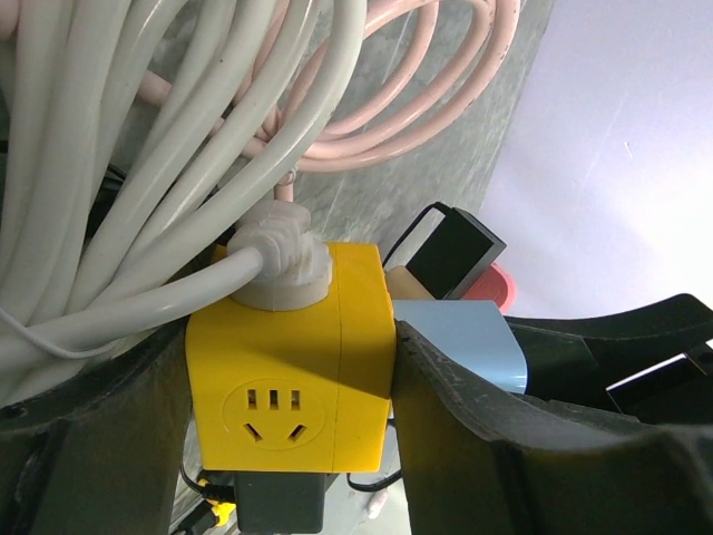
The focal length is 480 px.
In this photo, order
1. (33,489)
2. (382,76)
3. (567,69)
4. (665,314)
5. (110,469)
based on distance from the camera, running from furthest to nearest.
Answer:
1. (567,69)
2. (382,76)
3. (665,314)
4. (110,469)
5. (33,489)

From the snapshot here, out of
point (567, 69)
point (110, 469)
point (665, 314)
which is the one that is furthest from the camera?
point (567, 69)

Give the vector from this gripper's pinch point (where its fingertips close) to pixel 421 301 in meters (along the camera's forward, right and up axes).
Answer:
(0.036, 0.043, 0.006)

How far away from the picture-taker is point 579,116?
0.628 meters

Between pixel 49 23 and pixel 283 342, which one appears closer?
pixel 49 23

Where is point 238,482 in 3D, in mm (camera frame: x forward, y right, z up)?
(172, -43, -79)

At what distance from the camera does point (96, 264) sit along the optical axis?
91 millimetres

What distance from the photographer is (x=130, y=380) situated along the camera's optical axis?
90 millimetres

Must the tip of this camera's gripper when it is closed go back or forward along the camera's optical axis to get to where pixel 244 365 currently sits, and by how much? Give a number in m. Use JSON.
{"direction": "back", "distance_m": 0.022}

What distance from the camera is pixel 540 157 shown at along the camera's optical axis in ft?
2.185

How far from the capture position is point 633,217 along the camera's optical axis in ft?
2.096

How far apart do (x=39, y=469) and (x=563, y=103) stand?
68.8 centimetres

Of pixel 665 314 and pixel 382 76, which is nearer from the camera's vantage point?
pixel 665 314

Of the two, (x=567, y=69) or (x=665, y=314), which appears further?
(x=567, y=69)

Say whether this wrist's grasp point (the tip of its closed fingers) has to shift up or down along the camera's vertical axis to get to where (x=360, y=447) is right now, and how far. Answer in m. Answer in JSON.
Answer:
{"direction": "down", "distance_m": 0.036}

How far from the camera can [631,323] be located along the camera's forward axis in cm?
21.4

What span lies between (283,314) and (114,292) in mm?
51

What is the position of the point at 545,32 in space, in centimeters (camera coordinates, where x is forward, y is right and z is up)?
(60.5, 22.9, 28.6)

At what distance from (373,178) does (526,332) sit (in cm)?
13.2

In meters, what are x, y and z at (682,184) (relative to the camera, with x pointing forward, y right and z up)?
(0.603, 0.386, 0.099)

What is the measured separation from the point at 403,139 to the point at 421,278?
125 millimetres

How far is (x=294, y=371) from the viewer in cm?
13.1

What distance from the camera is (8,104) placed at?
0.085 meters

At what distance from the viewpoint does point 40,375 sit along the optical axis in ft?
0.286

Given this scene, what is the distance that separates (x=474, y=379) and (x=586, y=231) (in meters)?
0.643

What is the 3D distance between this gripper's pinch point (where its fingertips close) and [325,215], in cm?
11.1

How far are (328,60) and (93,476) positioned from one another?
0.092 meters
